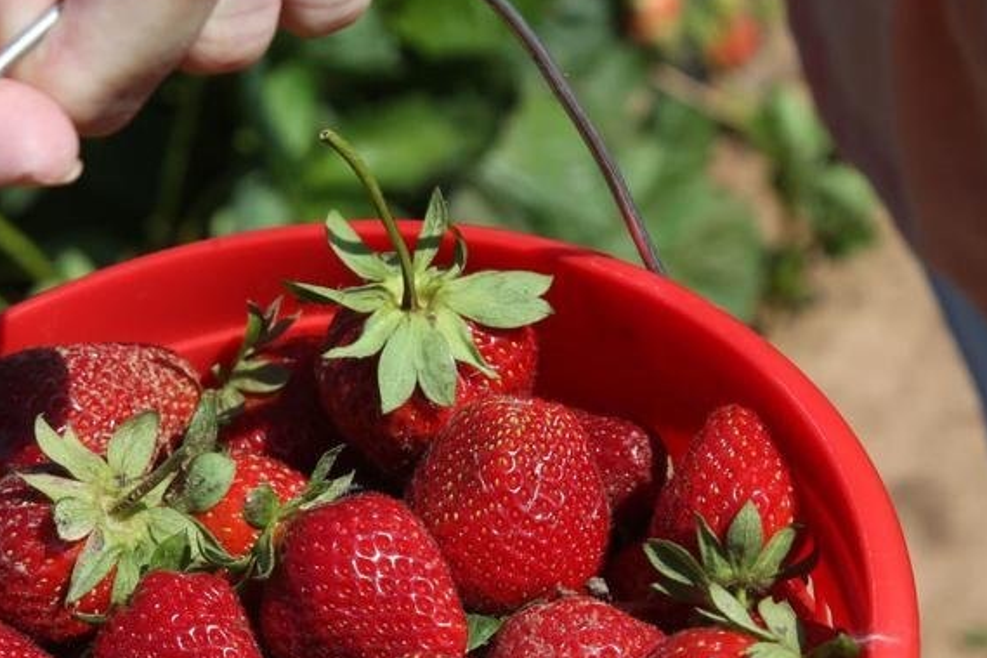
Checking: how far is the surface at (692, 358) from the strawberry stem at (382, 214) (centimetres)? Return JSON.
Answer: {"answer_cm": 6.7}
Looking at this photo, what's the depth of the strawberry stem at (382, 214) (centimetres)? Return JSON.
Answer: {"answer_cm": 57.7}
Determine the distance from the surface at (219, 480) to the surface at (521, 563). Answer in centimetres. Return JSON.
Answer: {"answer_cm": 5.7}
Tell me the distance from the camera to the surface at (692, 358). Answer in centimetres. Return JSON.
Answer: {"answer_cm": 60.1}
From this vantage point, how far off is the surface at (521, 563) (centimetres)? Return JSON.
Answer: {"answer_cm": 59.7}
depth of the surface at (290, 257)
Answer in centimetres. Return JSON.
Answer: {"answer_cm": 64.2}
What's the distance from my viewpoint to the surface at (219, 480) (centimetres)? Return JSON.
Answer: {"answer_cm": 60.0}
